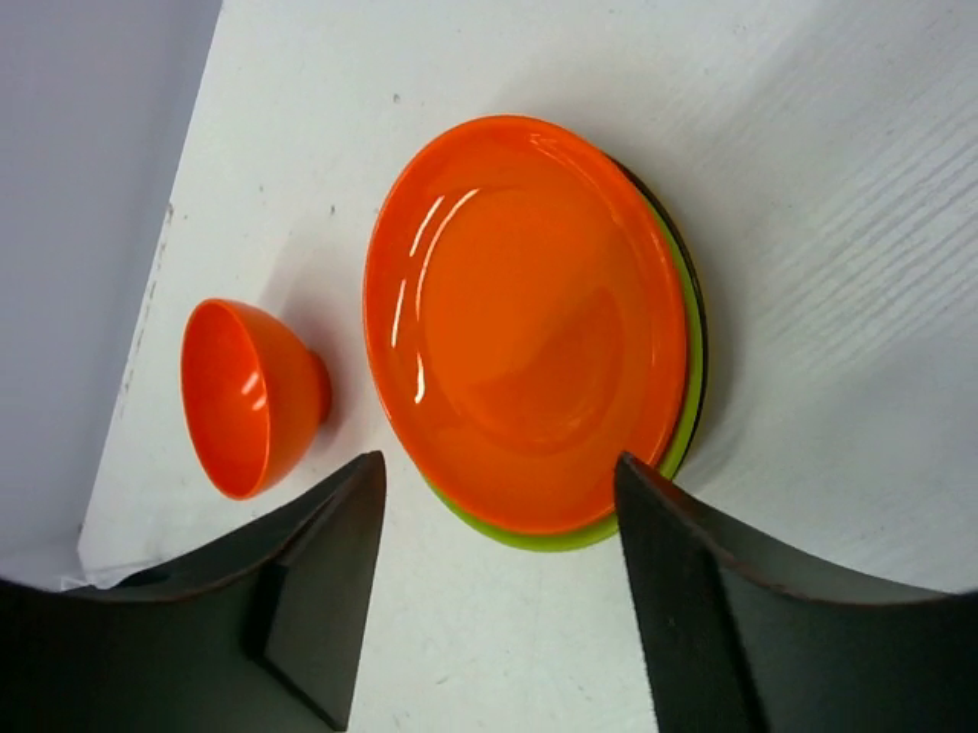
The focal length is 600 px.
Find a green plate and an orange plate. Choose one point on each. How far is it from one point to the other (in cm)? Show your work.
Green plate: pixel (541, 542), depth ≈ 22.2 cm
Orange plate: pixel (524, 321), depth ≈ 23.1 cm
Offset in the image plane ≈ 8.3 cm
Depth offset = 23.1 - 22.2 = 0.9 cm
Straight-line distance = √(offset in the image plane² + depth offset²) = √(8.3² + 0.9²) = 8.3 cm
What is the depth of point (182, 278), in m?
0.484
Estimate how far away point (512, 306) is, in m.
0.233
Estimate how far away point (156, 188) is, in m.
0.481
